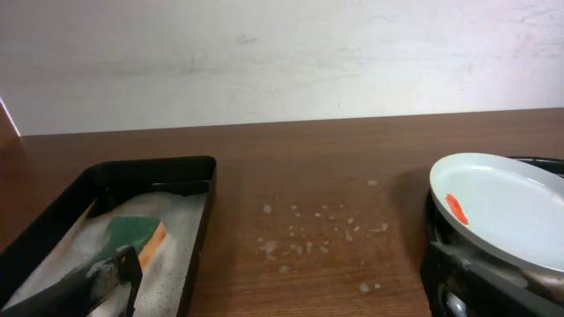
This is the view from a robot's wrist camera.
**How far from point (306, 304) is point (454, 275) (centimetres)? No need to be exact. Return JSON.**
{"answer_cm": 21}

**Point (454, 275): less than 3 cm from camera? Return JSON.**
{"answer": false}

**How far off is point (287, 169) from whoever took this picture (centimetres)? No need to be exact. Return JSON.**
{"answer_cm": 46}

